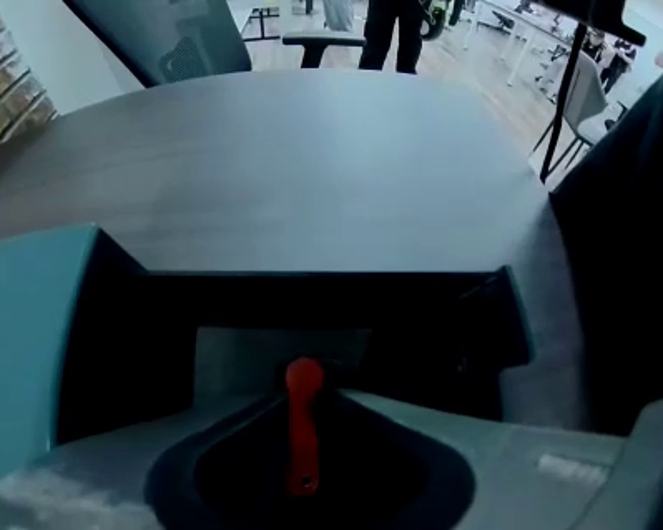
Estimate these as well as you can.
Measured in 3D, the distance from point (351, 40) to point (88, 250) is 0.813m.
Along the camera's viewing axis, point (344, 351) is 0.174m out.
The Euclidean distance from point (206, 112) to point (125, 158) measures 0.094m.
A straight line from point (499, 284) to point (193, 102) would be 0.309m long.
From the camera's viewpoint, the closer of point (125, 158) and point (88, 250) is point (88, 250).
